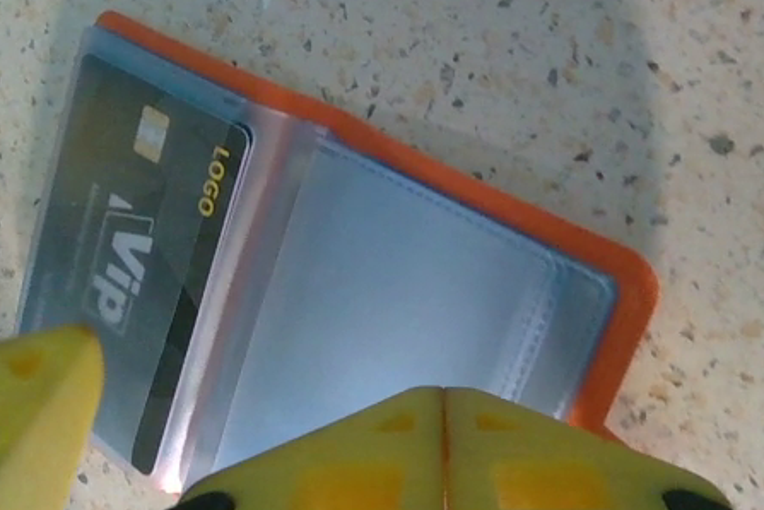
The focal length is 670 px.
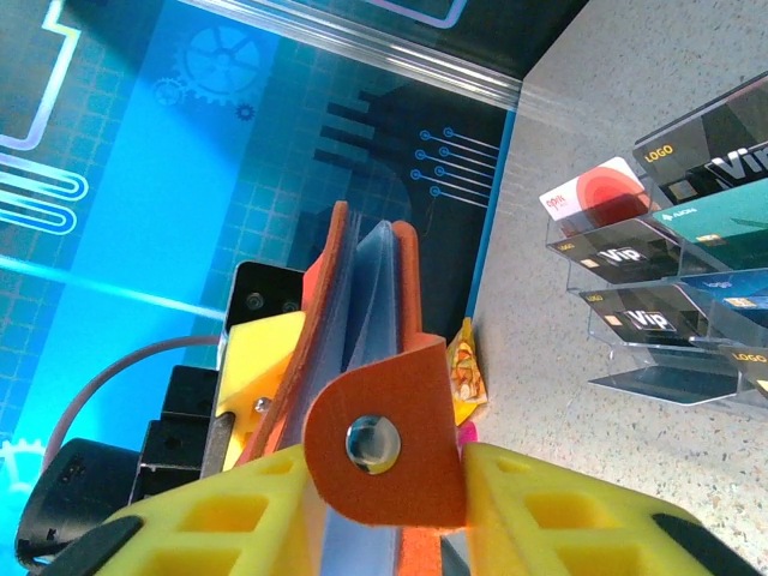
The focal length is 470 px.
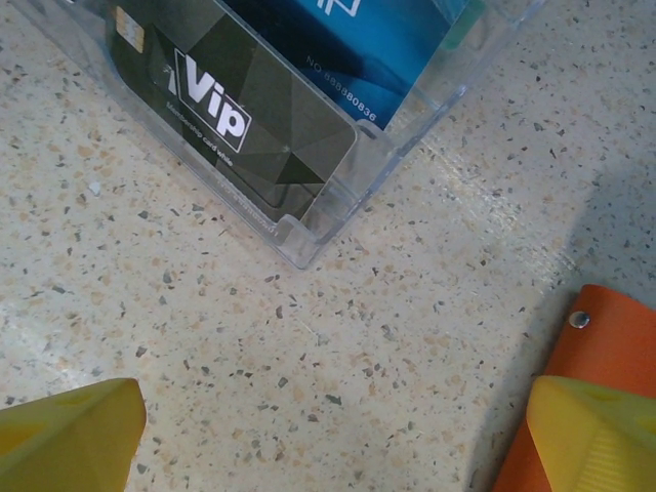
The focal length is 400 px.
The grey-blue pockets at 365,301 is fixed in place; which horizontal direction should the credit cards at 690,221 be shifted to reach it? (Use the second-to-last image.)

Left

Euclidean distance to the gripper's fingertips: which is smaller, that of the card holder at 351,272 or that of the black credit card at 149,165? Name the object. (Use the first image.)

The card holder

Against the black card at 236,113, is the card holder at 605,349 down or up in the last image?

Down

